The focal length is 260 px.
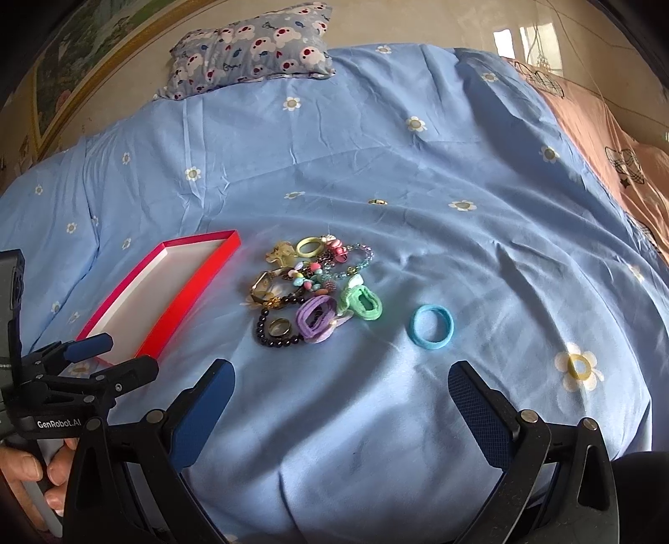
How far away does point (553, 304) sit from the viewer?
0.177 metres

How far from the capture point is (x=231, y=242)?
38.8 cm

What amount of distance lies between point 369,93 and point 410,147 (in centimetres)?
19.1

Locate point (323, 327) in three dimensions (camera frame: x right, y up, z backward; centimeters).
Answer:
(-1.4, -3.3, -21.1)

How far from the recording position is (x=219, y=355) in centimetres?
20.9

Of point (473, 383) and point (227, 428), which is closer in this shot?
point (473, 383)

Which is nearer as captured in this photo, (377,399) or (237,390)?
(377,399)

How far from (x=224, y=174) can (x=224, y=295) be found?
0.457 metres

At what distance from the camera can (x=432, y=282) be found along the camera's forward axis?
9.36 inches

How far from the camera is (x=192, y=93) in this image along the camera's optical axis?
0.530 m

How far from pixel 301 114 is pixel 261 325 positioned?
0.583 metres

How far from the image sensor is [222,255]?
366 mm

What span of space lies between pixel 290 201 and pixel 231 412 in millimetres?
423

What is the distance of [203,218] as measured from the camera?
0.578 metres

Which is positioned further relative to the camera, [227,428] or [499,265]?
[499,265]

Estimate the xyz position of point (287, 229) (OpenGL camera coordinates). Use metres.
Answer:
(-0.084, 0.093, -0.399)

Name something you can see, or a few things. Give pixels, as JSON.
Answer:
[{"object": "black beaded bracelet", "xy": [279, 343]}]

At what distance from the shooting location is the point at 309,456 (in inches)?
5.27
